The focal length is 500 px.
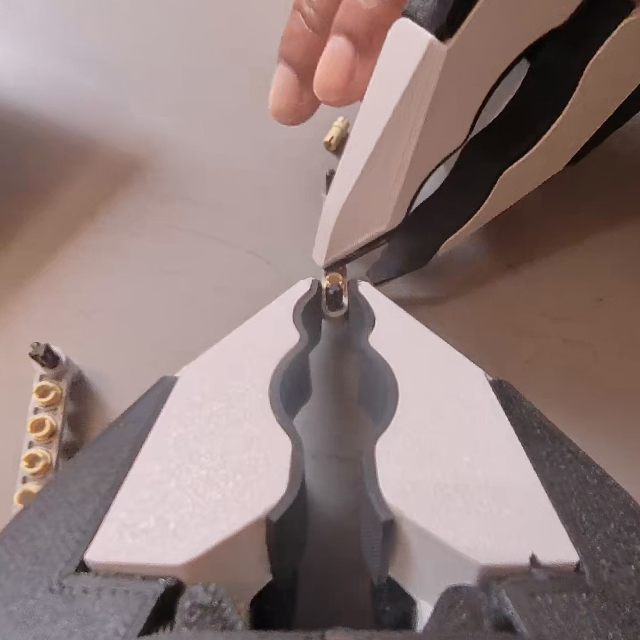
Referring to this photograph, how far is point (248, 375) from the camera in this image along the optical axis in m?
0.10

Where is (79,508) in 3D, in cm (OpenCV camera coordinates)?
(-3.4, 2.7, 7.1)

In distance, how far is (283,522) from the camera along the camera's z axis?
0.07 meters

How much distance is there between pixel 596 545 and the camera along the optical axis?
64 millimetres

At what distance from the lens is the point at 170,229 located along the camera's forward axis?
160 mm

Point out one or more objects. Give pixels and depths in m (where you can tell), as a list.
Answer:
- small grey lego beam [333,298]: 0.148 m
- loose tan pin [336,128]

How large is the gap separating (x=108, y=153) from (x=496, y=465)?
5.86 inches

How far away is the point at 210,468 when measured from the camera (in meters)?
0.08

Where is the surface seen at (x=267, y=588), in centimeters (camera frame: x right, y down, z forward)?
(-1.3, 7.2, 13.2)

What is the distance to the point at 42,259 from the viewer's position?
5.81 inches

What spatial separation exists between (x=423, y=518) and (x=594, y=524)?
24 mm

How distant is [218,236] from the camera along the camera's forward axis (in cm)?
16.3

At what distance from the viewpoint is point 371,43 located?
119 mm
